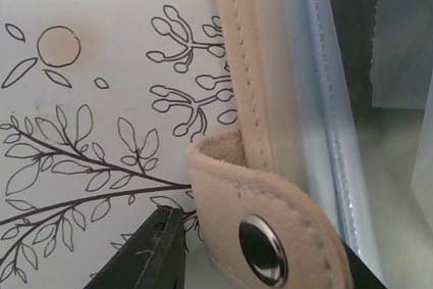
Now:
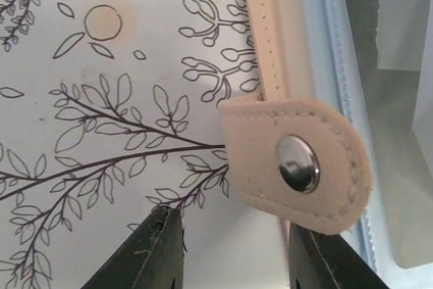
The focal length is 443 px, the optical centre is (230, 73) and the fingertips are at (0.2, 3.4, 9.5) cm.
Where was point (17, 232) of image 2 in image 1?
out of view
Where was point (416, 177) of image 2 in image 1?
[419, 231]
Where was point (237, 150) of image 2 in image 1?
[204, 210]
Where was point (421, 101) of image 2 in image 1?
[428, 146]
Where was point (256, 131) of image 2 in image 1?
[220, 196]
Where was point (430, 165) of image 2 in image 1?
out of view
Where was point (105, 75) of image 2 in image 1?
[62, 106]
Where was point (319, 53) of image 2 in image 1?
[305, 86]
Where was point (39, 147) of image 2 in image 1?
out of view
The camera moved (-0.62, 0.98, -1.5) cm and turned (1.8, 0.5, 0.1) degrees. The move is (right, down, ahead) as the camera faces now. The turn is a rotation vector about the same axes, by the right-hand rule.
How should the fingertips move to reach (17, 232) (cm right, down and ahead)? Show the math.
Match in image 1: out of view, so can't triangulate
Estimated depth ≈ 10.7 cm
Right of the camera = (x − centre x) × depth / focal length = (17 − 230) × 10.7 / 443 = -5.1 cm
Down from the camera = (y − centre y) × depth / focal length = (232 − 73) × 10.7 / 443 = 3.8 cm
From the fingertips = (right, down, depth) − fingertips = (-5.1, 3.8, 10.7) − (0.2, 3.4, 9.5) = (-5.3, 0.4, 1.2) cm
Between the fingers? no
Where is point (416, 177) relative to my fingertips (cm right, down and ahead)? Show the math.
Match in image 1: (419, 231)
Lens distortion: small
With the camera's turn undone = (419, 231) rotated by (-1.8, -0.5, -0.1) degrees = (417, 246)
Disparity in y = 246 − 177 = 69 px
Pixels from centre = 246 − 73 = 173 px
Depth = (focal length × move down − pixels from centre × move ahead) / disparity = (443 × 0.98 − 173 × (-1.5)) / 69 = (434.14 − (-259.5)) / 69 = 693.64 / 69 = 10.1 cm
Right of the camera = (x − centre x) × depth / focal length = (416 − 230) × 10.1 / 443 = 4.2 cm
Down from the camera = (y − centre y) × depth / focal length = (177 − 73) × 10.1 / 443 = 2.4 cm
From the fingertips = (right, down, depth) − fingertips = (4.2, 2.4, 10.1) − (0.2, 3.4, 9.5) = (4.0, -1.0, 0.6) cm
Between the fingers? maybe
